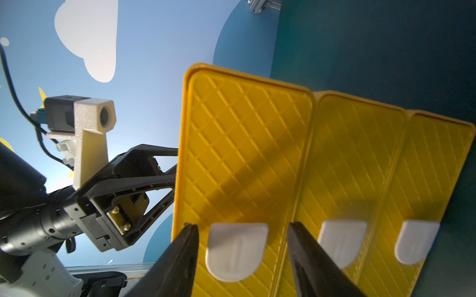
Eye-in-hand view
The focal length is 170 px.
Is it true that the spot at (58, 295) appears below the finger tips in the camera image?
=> yes
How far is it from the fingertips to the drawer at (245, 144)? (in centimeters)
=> approximately 5.0 cm
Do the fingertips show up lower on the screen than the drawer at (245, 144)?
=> yes
